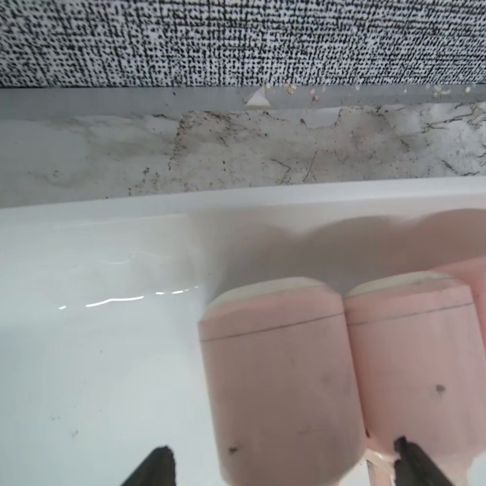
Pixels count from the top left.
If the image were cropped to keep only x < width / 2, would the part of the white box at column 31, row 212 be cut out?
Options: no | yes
no
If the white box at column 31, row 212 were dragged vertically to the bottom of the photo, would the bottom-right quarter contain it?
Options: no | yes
no
